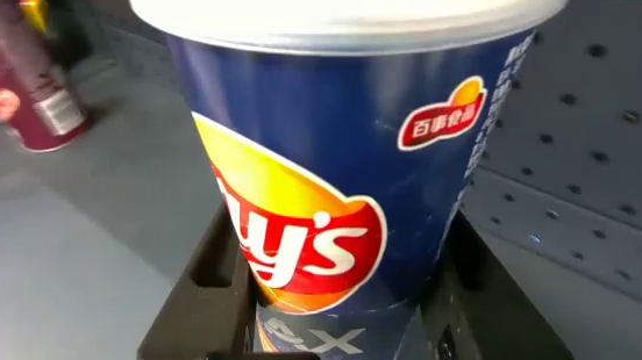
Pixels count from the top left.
Question: Which is nearest the camera out of pixel <464, 354> and pixel <71, 94>?
Answer: Pixel <464, 354>.

Question: So how far away from us is pixel <30, 67> in this picture? Answer in centimetres.
Answer: Roughly 28.8 centimeters.

Question: i need the depth for pixel <264, 282>
Answer in centimetres.
Answer: Roughly 8.0 centimeters.

Question: What's the depth to pixel <249, 203>? Answer in centimetres.
Answer: Roughly 6.4 centimeters.

Question: What distance separates pixel <522, 120> from the camera? Answer in centimetres.
Answer: Roughly 21.6 centimeters.

Question: How far do you reckon pixel <522, 120> is from pixel <30, 67>? Answer in centimetres.
Answer: Roughly 34.5 centimeters.

